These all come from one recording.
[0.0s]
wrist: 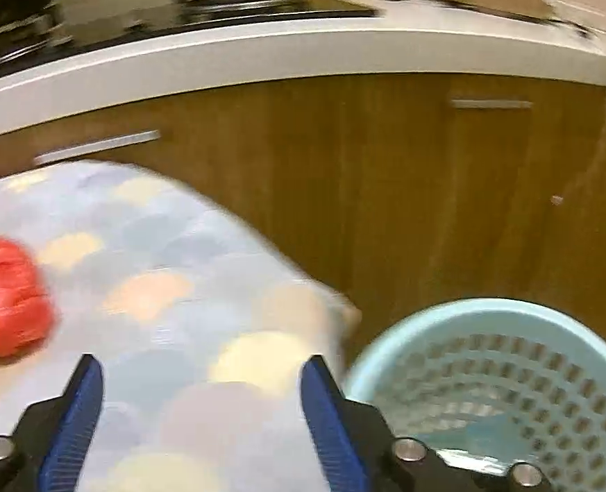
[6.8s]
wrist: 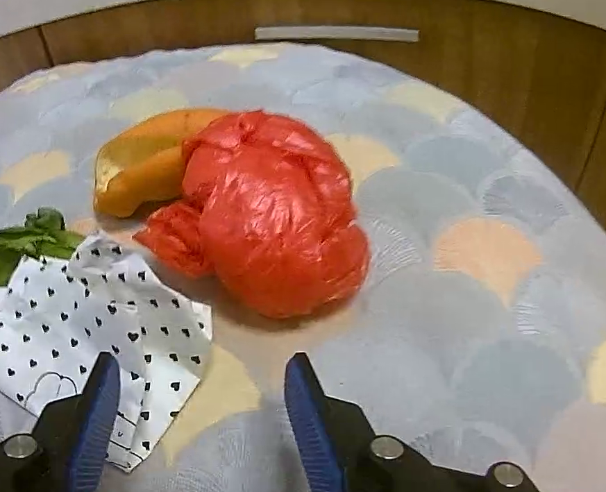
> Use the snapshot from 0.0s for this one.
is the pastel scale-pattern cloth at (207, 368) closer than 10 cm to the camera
no
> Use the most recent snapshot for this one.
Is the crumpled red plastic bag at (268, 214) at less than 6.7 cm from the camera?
no
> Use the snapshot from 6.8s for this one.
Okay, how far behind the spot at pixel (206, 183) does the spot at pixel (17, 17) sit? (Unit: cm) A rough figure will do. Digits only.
16
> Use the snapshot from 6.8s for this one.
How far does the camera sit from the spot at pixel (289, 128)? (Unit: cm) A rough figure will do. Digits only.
17
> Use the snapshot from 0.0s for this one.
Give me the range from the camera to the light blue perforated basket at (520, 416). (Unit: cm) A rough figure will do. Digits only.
36
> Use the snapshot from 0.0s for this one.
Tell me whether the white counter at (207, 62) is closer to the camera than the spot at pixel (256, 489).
no
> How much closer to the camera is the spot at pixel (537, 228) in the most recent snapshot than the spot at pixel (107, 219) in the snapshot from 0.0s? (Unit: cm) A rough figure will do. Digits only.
13
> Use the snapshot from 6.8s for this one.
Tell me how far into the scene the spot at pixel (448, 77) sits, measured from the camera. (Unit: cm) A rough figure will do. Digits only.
36
